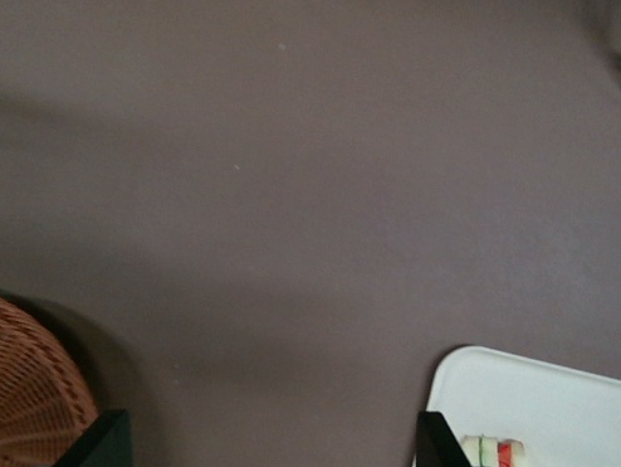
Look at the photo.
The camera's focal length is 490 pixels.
[request] Distance from point (x=356, y=325) to the tray @ (x=612, y=412)? A rough figure will do.
[reply] 22 centimetres
[request] Find the distance between the tray @ (x=612, y=412) and the camera. A rough figure will do.
[reply] 39 centimetres
[request] What depth does the camera see the sandwich @ (x=497, y=451) at? A rough figure will do.
[reply] 39 centimetres
[request] depth of point (x=206, y=236)
A rough figure will do.
[reply] 43 centimetres
